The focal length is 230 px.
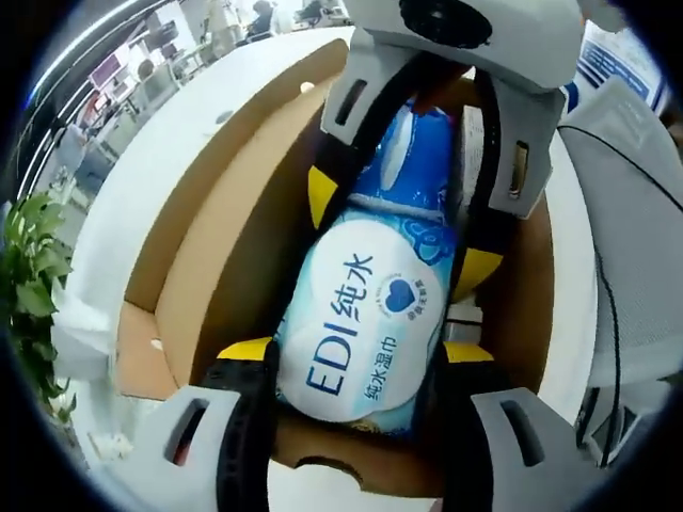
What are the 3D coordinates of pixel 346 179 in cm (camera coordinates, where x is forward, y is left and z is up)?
(11.9, 0.3, 3.7)

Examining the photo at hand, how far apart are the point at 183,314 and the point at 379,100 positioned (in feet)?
0.522

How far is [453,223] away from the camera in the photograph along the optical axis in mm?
135

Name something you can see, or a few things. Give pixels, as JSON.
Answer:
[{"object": "open brown shoe box", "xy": [213, 235]}, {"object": "white round table", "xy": [128, 212]}]

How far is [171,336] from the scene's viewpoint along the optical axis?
106 mm

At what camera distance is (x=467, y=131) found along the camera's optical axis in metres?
0.147

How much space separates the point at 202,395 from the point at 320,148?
129 mm

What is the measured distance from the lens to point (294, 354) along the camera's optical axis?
10.6cm

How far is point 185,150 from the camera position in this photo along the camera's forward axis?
0.965ft

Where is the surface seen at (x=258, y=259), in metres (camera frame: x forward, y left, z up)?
(0.115, 0.050, -0.006)

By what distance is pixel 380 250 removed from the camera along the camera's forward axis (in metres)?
0.117

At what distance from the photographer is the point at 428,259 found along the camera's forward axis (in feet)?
0.388

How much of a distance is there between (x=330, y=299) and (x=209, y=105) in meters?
0.529

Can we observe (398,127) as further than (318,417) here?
Yes

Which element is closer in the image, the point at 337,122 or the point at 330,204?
the point at 337,122

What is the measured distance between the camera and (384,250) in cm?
11.7

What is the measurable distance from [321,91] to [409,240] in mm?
152

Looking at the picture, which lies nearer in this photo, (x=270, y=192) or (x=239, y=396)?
(x=239, y=396)
